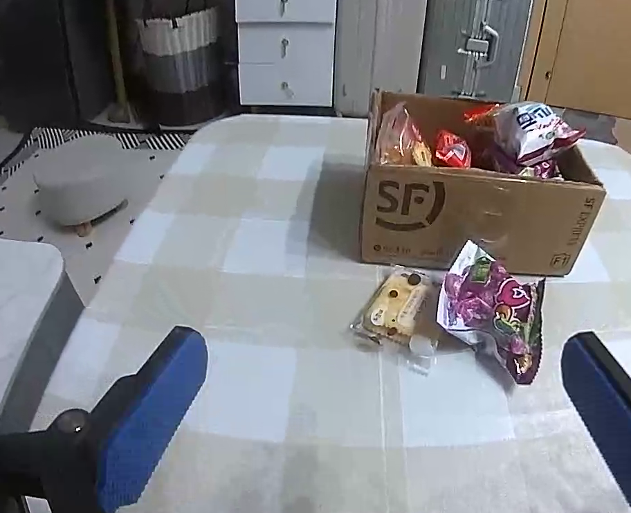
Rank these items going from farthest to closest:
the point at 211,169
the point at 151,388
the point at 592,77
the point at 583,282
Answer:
the point at 592,77
the point at 211,169
the point at 583,282
the point at 151,388

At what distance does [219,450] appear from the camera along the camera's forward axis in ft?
0.977

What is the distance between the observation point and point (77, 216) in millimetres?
1264

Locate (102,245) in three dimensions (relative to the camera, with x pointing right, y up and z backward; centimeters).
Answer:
(-72.3, 2.0, -130.8)

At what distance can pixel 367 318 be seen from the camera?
37.6cm

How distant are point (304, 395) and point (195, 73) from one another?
5.604 ft

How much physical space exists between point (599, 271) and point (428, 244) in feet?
0.721

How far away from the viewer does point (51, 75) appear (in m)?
1.657

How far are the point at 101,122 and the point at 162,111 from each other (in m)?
0.419

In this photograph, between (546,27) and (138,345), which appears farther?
(546,27)

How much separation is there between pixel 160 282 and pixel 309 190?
0.222 meters

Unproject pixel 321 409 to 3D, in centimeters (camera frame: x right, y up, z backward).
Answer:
(0.2, -12.2, -32.5)

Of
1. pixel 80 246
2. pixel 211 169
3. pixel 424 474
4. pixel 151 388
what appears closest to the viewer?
pixel 151 388

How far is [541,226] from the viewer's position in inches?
14.94

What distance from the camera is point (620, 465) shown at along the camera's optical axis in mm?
69

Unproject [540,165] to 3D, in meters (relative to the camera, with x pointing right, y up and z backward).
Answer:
(0.236, 0.094, -0.398)

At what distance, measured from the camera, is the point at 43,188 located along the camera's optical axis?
1.183 metres

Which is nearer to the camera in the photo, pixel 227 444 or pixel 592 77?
pixel 227 444

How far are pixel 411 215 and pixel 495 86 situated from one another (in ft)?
4.779

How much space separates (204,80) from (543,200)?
5.637 ft

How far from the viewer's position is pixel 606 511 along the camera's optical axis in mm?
229

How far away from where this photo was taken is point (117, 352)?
0.349 metres

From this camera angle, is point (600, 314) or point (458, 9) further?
point (458, 9)
